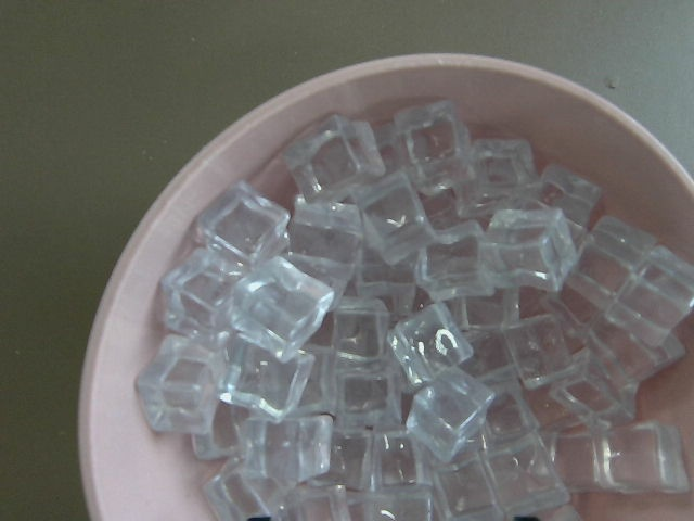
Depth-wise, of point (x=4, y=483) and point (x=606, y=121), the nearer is point (x=606, y=121).
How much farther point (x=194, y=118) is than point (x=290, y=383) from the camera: two inches.
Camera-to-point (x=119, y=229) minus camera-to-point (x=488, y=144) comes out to two inches.
